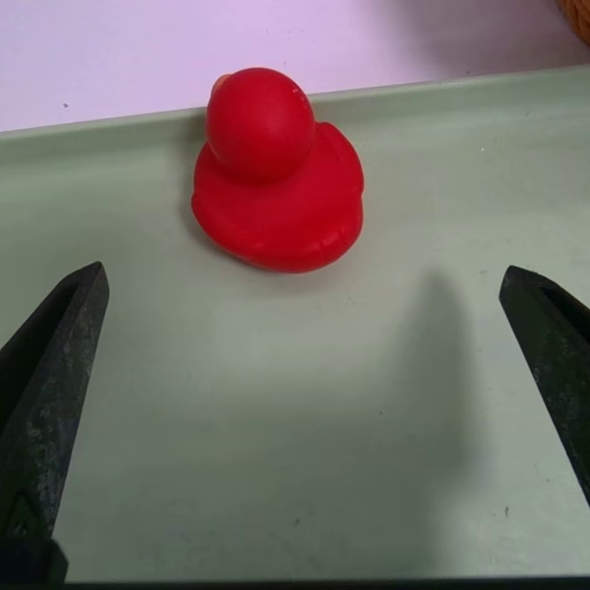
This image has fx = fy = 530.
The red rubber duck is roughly 1.8 inches across.
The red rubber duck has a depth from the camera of 5.3 inches.
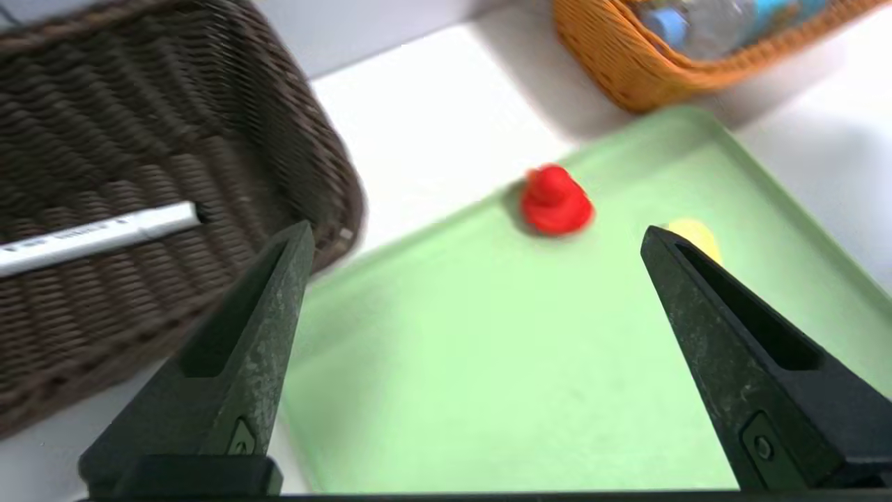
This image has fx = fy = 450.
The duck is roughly 1.8 inches across.
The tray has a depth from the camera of 11.0 inches.
